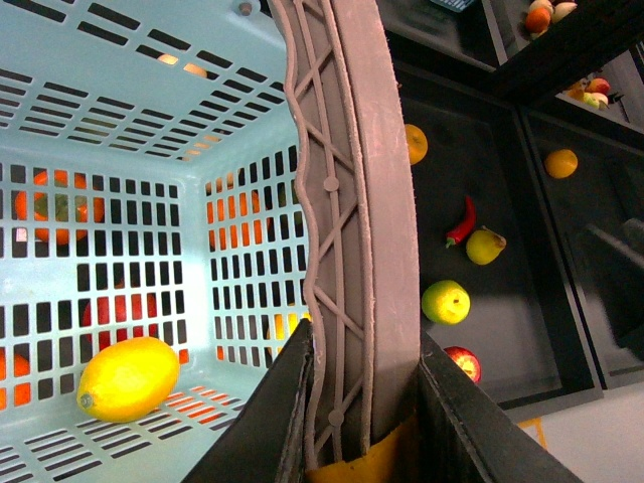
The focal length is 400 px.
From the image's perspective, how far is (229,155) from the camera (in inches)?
13.35

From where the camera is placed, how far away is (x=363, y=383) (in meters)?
0.076

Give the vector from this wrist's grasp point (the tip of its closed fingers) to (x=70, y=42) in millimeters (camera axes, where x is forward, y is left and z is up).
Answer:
(103, 137, 126)

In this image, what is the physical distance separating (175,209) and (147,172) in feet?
0.129

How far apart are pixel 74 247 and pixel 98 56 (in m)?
0.150

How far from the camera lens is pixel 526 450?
0.200ft

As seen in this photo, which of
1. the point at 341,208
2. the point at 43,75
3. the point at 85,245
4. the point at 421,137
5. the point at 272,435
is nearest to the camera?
the point at 272,435

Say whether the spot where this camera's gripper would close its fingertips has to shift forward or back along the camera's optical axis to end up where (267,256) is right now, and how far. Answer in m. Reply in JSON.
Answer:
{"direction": "forward", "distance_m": 0.211}

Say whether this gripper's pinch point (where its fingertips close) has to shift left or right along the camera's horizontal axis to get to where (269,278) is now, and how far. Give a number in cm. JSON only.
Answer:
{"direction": "left", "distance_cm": 4.9}

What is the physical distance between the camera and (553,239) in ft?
3.021

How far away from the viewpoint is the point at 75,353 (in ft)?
0.955

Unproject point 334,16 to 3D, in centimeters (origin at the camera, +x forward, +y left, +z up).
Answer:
(8.3, -0.3, 4.8)

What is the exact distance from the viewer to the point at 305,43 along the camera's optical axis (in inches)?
3.44

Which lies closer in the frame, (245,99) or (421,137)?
(245,99)

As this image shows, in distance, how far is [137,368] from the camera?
0.913ft

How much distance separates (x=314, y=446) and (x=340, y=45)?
81 mm

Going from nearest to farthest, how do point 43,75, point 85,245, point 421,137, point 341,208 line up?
point 341,208, point 43,75, point 85,245, point 421,137

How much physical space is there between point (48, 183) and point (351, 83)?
0.981ft

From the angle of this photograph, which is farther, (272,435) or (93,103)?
(93,103)

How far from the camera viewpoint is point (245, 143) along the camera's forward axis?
0.327m

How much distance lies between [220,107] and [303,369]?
0.247m

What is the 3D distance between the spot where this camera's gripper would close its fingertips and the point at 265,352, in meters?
0.234

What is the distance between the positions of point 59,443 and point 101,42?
24.1 centimetres

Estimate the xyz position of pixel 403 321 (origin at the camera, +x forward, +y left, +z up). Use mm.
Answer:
(80, -16, -15)

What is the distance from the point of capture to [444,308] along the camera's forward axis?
2.263 feet

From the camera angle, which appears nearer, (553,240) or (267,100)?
(267,100)

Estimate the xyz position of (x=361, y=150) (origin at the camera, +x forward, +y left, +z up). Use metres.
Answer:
(0.080, -0.008, 0.019)
